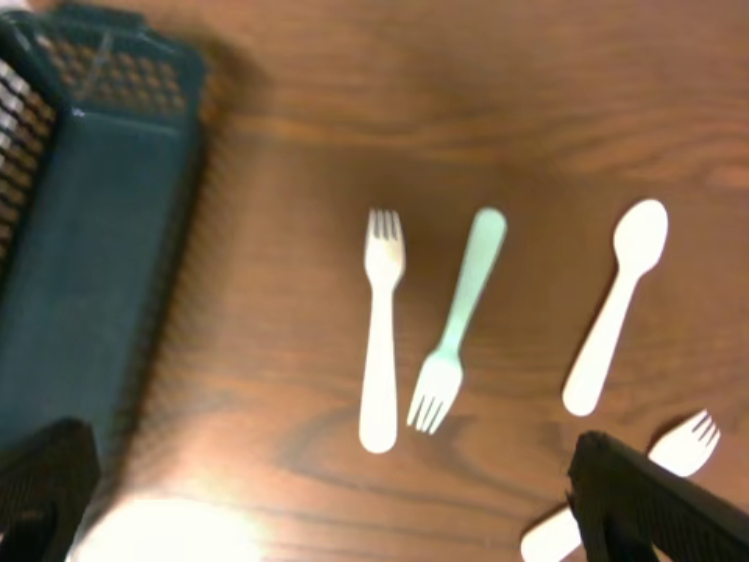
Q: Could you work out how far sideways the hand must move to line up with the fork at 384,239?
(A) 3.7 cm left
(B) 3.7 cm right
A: B
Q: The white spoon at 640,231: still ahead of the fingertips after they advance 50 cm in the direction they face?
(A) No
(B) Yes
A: A
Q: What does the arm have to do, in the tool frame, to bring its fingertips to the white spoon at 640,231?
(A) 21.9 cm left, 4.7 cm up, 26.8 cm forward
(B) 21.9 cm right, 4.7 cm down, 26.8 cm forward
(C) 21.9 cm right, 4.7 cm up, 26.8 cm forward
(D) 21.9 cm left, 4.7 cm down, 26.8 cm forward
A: B
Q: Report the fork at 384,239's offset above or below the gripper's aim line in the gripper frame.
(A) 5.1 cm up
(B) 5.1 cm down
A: B
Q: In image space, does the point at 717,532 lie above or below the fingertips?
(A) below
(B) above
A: A
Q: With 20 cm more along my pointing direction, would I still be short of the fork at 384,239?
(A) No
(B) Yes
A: B
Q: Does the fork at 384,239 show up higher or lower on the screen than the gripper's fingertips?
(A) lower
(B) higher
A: B
